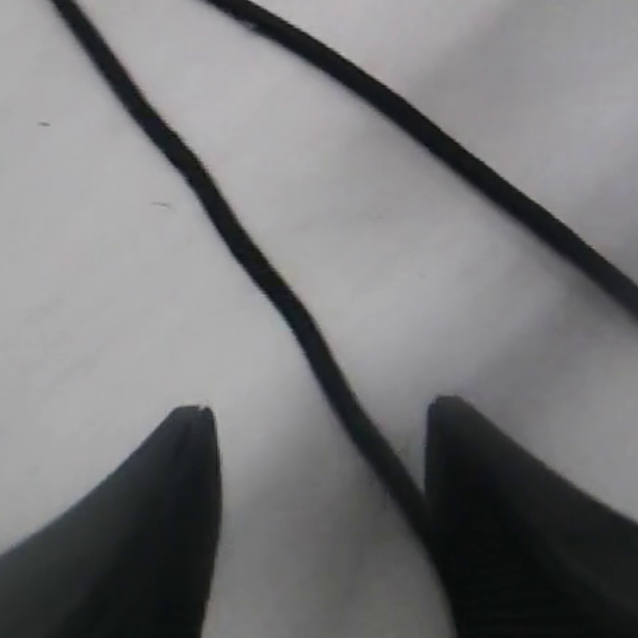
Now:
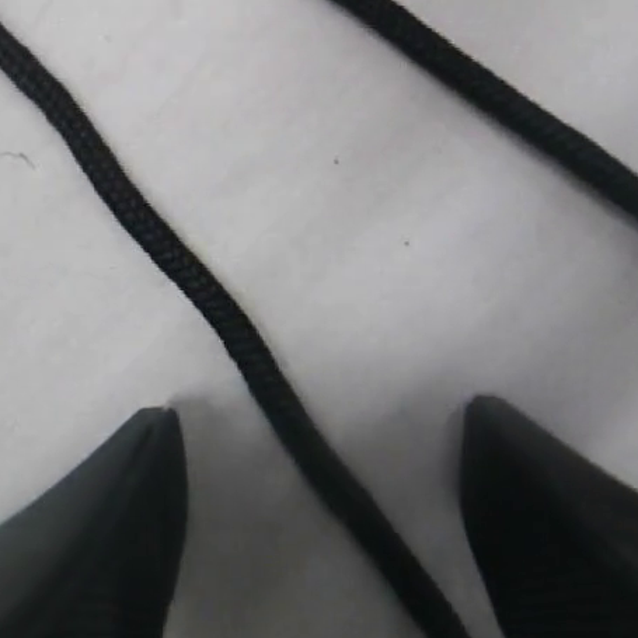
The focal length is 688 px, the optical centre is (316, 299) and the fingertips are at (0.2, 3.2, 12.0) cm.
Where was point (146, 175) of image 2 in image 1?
[247, 217]
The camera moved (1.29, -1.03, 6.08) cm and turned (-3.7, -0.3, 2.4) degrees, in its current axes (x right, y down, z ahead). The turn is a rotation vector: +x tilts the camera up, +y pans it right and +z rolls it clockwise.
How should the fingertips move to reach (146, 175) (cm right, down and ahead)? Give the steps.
Match in image 1: (247, 217)
Lens distortion: small
Corrected for the turn = (247, 217) rotated by (3.7, 0.3, -2.4) degrees = (246, 175)
Shift in x = 246 - 146 = 100 px
Pixels from centre = 246 - 316 = -70 px
Depth = (focal length × move right - pixels from centre × move ahead) / shift = (688 × 1.29 - (-70) × 6.08) / 100 = (887.52 - (-425.6)) / 100 = 1313.12 / 100 = 13.1 cm
Right of the camera = (x - centre x) × depth / focal length = (146 - 316) × 13.1 / 688 = -3.2 cm
Down from the camera = (y - centre y) × depth / focal length = (175 - 299) × 13.1 / 688 = -2.4 cm
Offset = (right, down, depth) - fingertips = (-3.2, -2.4, 13.1) - (0.2, 3.2, 12.0) = (-3.4, -5.6, 1.1) cm
Would closing now pinch that exact spot? no
